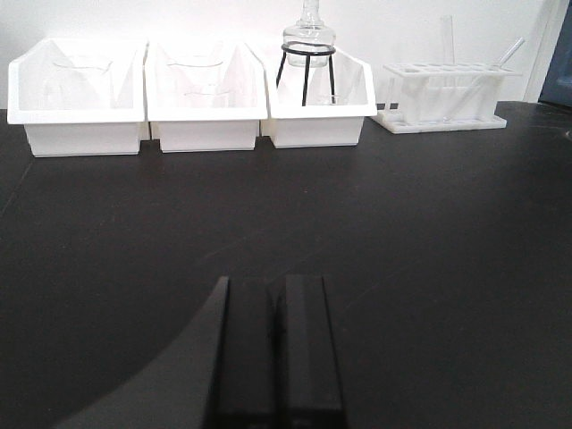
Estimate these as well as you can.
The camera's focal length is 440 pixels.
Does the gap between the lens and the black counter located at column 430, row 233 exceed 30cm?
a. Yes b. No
a

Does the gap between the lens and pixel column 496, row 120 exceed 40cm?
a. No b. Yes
b

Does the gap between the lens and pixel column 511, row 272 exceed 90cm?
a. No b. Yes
a

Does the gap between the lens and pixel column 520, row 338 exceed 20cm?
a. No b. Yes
b

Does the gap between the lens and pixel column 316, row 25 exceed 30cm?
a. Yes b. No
a

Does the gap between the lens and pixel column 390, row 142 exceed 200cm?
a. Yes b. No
b

